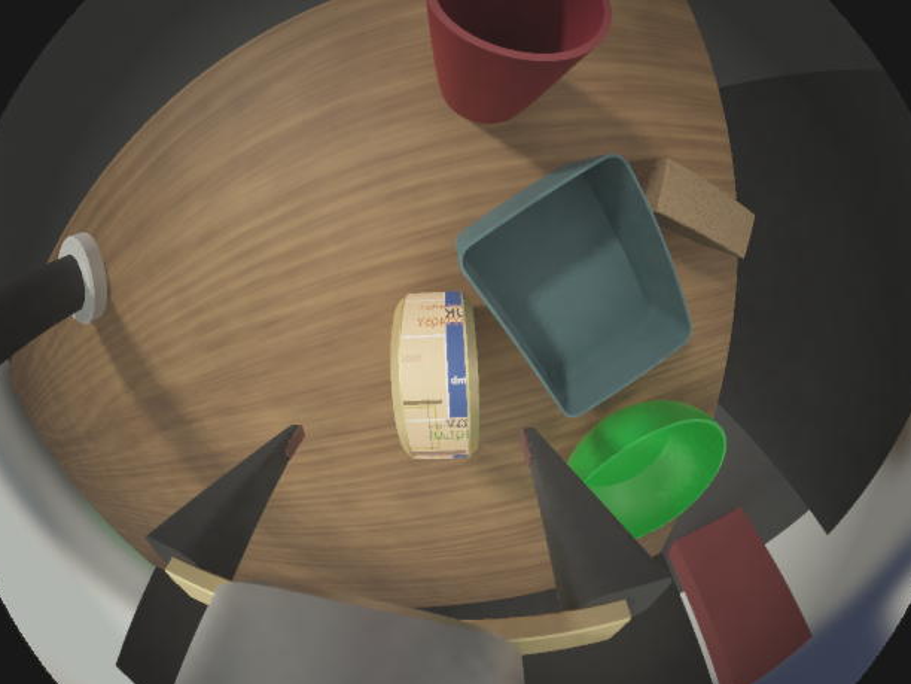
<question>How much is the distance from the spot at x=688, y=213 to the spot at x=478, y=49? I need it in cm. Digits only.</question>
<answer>12.8</answer>
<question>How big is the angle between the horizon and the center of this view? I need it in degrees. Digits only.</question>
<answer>65</answer>
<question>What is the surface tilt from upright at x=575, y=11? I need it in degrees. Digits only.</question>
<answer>0</answer>
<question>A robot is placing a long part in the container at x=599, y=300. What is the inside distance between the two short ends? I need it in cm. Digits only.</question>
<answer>10.7</answer>
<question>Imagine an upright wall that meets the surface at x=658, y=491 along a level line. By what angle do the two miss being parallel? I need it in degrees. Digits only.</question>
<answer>27</answer>
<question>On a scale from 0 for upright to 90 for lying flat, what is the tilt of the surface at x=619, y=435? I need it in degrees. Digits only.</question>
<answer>8</answer>
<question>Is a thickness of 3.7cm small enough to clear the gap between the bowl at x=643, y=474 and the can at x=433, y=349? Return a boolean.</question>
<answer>True</answer>
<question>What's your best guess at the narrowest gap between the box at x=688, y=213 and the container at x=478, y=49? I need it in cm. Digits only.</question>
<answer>6.4</answer>
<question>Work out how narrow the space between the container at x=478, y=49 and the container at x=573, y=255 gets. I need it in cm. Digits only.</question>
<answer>3.6</answer>
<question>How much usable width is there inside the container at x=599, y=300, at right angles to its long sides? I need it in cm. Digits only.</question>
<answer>8.6</answer>
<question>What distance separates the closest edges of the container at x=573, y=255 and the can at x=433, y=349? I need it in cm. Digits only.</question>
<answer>0.6</answer>
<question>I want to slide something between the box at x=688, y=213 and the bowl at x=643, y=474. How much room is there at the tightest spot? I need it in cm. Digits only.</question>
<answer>10.5</answer>
